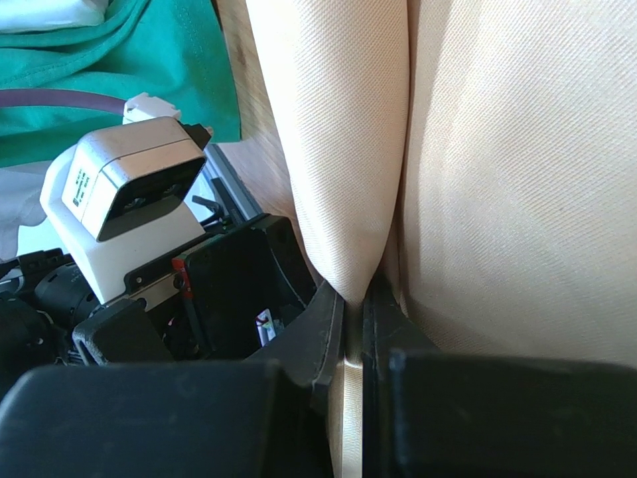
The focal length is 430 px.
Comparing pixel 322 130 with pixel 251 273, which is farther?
pixel 251 273

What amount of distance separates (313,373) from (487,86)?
0.065 metres

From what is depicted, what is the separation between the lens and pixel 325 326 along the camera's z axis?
0.320 feet

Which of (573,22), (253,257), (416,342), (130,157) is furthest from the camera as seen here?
(253,257)

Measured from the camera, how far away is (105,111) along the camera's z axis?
0.270m

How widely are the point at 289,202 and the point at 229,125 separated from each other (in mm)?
87

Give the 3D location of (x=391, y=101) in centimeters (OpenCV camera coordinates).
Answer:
(1.9, -3.4, 10.6)

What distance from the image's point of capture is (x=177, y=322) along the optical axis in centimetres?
19.6

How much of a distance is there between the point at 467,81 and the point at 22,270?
0.909ft

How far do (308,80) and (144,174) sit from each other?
80 mm

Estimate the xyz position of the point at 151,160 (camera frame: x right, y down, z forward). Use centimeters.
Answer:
(-6.0, -2.9, 16.0)

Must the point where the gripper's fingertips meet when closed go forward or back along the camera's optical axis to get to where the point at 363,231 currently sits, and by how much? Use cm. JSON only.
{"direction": "back", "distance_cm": 2.9}

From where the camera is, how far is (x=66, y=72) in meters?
0.254

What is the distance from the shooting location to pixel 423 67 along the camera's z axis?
0.326 feet

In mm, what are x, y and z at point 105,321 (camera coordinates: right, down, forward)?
(-73, 28, 153)

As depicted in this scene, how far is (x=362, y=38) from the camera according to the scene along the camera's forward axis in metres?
0.097

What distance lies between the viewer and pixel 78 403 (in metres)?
0.034

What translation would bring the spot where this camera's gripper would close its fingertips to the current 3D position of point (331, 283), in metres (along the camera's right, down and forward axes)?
(-0.008, -0.004, -0.022)

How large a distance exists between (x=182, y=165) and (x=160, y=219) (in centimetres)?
3.5

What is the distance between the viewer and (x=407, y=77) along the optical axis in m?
0.106

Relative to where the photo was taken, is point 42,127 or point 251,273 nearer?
point 251,273

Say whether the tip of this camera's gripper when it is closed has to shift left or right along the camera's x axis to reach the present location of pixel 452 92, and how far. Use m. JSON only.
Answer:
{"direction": "right", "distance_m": 0.018}

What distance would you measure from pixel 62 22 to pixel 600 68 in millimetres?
289

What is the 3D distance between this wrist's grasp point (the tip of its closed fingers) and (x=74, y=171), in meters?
0.108

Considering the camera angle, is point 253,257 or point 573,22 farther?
point 253,257

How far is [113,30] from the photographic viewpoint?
0.884 feet

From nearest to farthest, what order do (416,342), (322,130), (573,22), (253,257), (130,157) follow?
1. (573,22)
2. (416,342)
3. (322,130)
4. (130,157)
5. (253,257)
